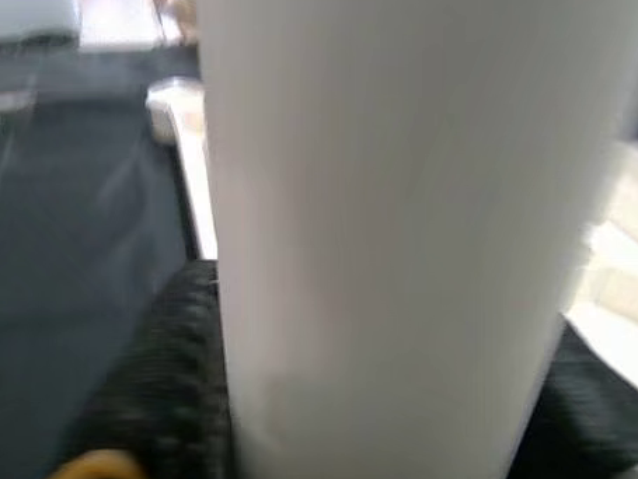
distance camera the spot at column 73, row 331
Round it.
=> About 36cm
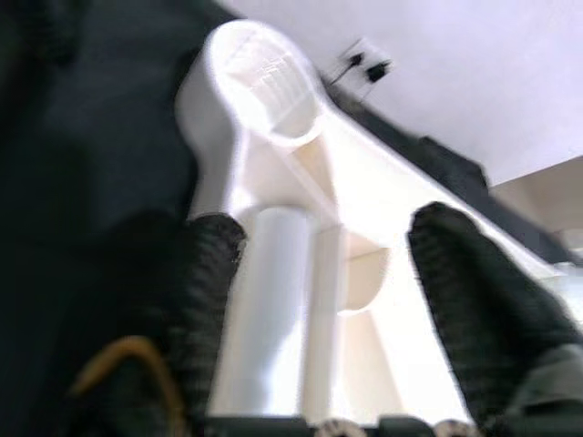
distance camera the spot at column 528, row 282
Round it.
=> About 7cm
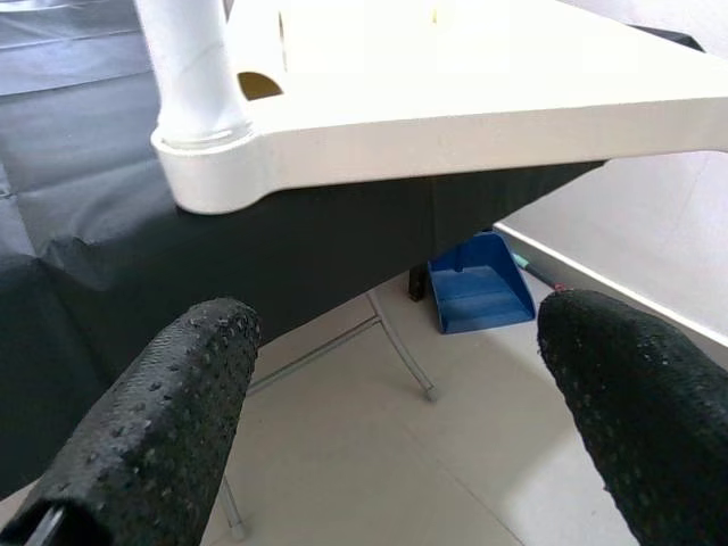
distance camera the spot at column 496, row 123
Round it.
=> About 26cm
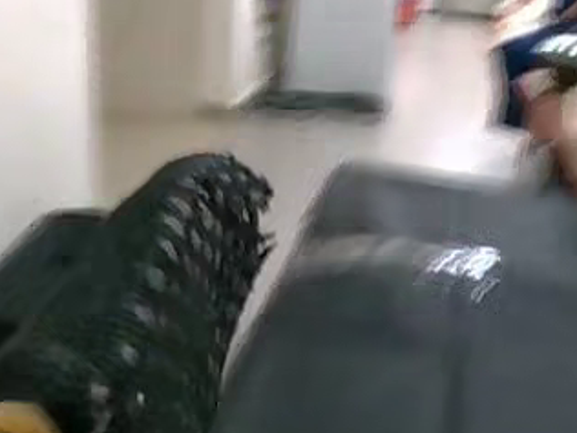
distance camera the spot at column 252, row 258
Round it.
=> About 10cm
